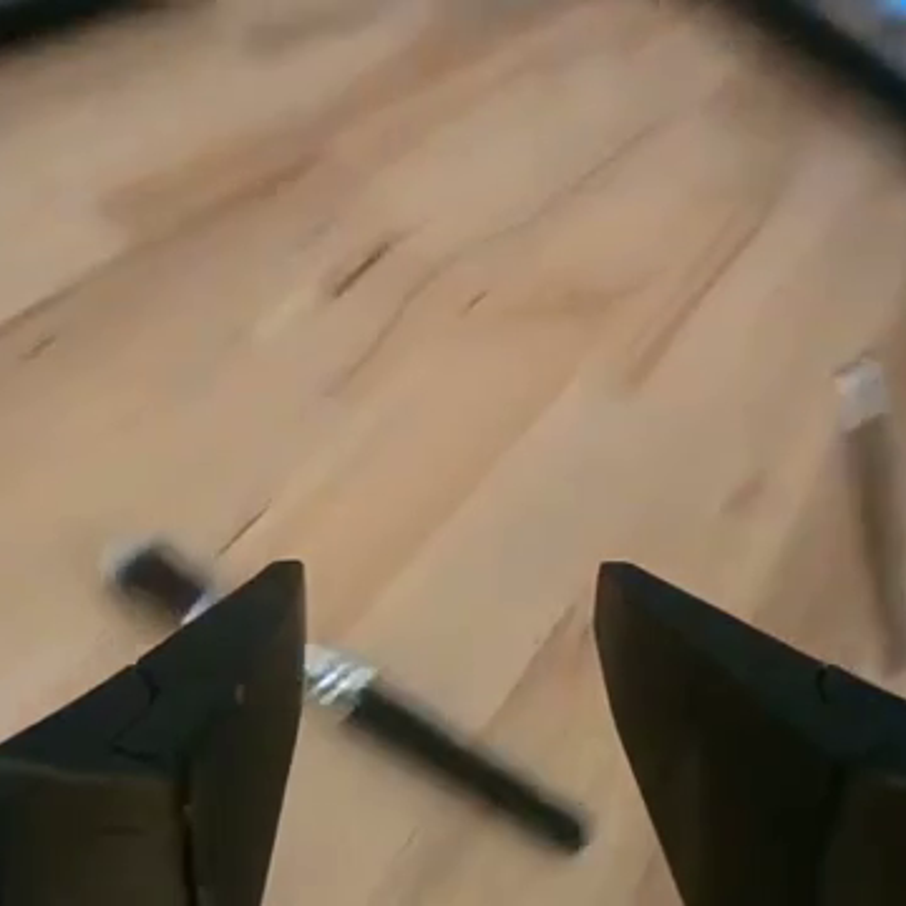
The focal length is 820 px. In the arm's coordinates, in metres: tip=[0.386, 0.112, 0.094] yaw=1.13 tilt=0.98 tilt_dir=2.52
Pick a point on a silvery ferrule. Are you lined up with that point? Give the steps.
Silvery ferrule: at (338, 678)
Spot straight below the gripper: (312, 788)
Gap right in the picture ~ 0.005 m
Gap up in the picture ~ 0.027 m
Picture right, in the arm's axes = (cos(yaw), sin(yaw)) = (cos(1.13), sin(1.13)) = (0.427, 0.904)
Picture up, in the arm's axes = (-sin(yaw), cos(yaw)) = (-0.904, 0.427)
Move = gap right * picture right + gap up * picture up = 0.005 * (0.427, 0.904) + 0.027 * (-0.904, 0.427) = (-0.022, 0.016) m
Goal = tip + move = (0.386, 0.112) + (-0.022, 0.016) = (0.364, 0.128) m
Length of the move = sqrt((-0.022)**2 + 0.016**2) = 0.027 m
Lined up (within 0.02 m)? 0.027 >= 0.02, so no
